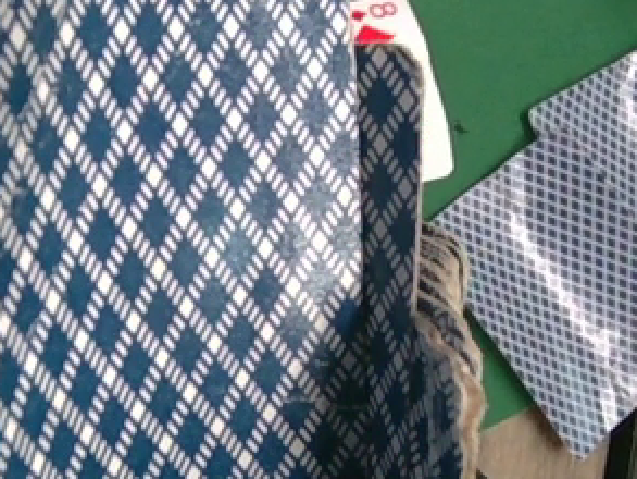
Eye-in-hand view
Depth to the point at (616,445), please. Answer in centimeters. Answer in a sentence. It's roughly 28.9 cm from the lens.
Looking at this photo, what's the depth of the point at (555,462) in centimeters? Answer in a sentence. The point at (555,462) sits about 27.8 cm away.
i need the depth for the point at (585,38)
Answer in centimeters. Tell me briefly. Around 28.6 cm.
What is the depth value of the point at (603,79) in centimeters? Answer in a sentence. The depth is 28.3 cm.
